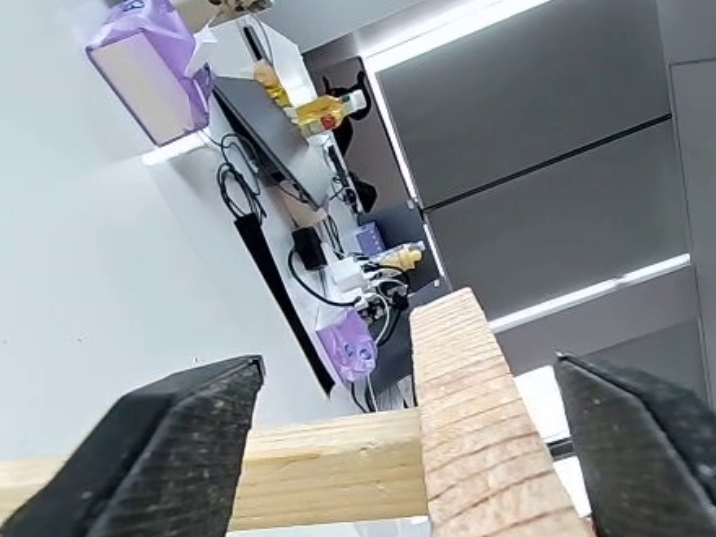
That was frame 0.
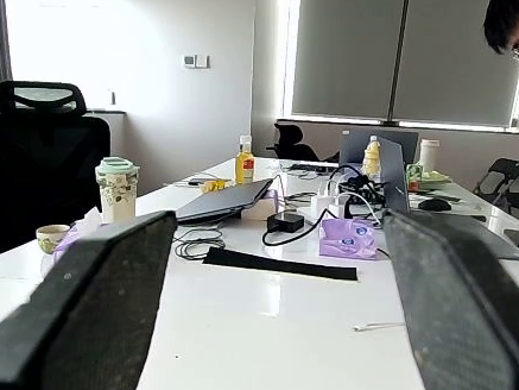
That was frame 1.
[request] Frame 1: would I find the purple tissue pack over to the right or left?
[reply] right
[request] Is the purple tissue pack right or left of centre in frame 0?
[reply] left
